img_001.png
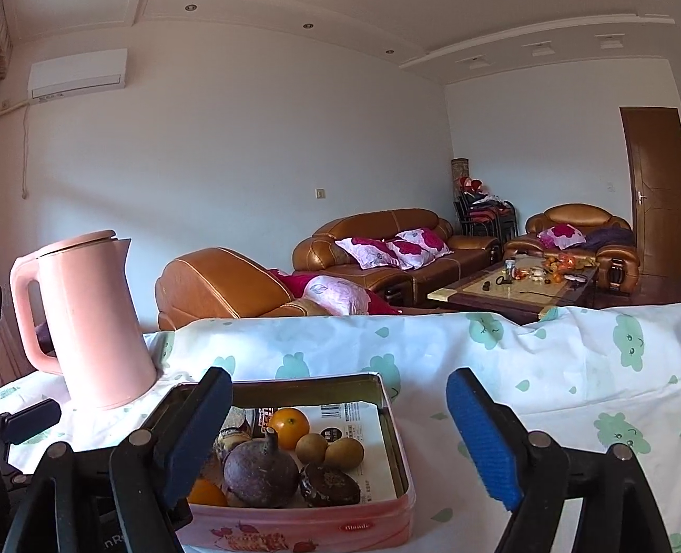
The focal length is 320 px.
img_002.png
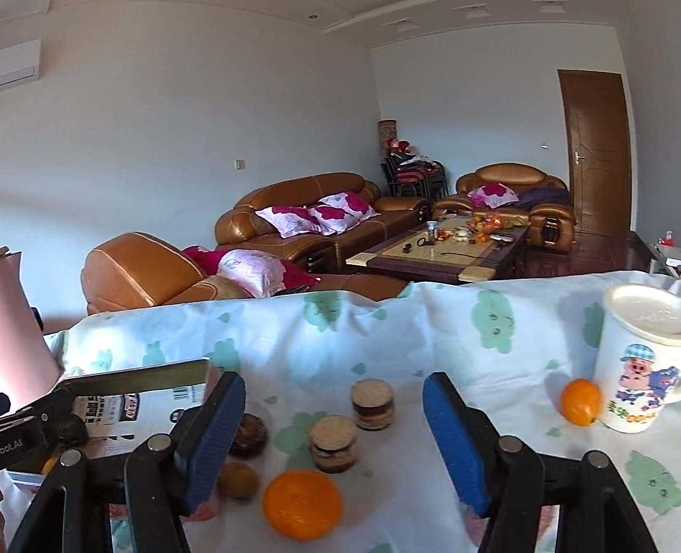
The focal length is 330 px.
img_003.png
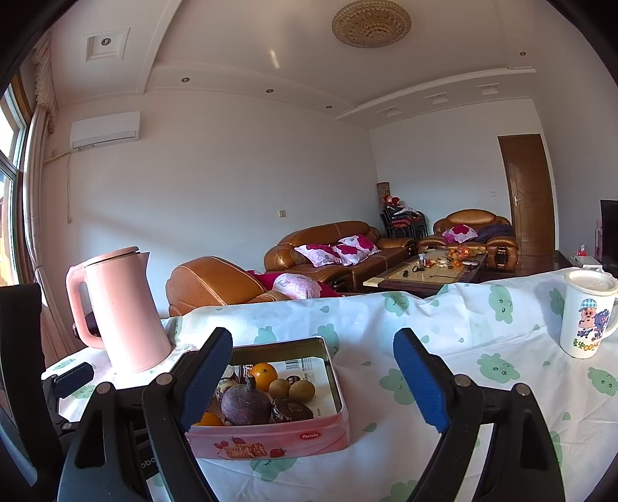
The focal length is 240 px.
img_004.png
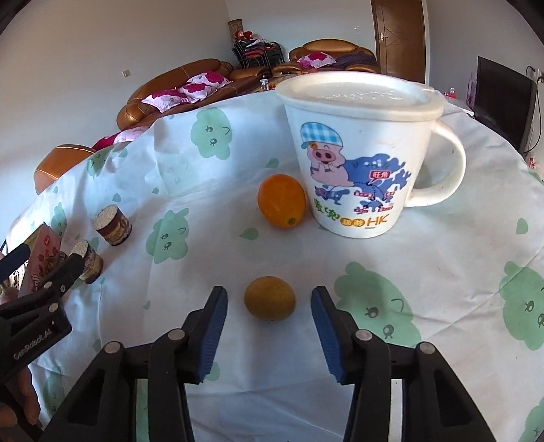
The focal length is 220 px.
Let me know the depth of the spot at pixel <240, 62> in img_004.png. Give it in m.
3.23 m
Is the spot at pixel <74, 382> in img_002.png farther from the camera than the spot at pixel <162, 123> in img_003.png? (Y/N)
N
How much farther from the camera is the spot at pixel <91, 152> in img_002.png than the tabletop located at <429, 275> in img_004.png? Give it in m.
1.62 m
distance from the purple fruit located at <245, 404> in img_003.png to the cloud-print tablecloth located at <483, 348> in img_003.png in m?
0.30 m
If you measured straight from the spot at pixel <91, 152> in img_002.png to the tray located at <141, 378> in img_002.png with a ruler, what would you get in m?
2.39 m
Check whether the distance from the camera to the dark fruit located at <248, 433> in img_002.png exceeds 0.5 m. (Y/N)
N
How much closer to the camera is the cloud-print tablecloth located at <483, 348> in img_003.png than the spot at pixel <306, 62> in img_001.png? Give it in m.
2.49 m
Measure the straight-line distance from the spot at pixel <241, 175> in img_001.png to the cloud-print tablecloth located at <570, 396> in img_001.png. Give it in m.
2.63 m
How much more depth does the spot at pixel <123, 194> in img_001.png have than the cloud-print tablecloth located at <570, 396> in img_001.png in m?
1.64 m
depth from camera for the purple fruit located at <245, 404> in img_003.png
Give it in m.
0.19 m
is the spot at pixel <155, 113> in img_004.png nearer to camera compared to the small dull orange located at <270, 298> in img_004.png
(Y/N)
N
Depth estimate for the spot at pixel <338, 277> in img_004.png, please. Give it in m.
0.13 m
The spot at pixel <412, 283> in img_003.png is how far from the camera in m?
1.54 m
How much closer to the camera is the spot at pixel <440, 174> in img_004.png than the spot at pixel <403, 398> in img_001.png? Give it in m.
0.16 m
